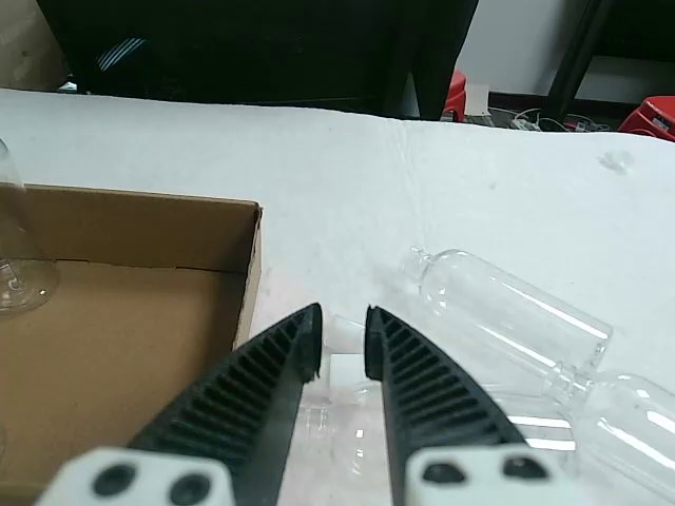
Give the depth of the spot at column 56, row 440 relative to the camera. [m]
0.201 metres.

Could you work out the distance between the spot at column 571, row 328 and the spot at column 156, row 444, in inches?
10.5 inches.

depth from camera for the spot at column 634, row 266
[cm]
34.2 centimetres.

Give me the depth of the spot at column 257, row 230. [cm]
23.8 centimetres.

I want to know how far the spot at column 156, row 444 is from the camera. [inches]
3.3 inches.

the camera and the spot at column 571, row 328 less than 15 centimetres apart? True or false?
False.

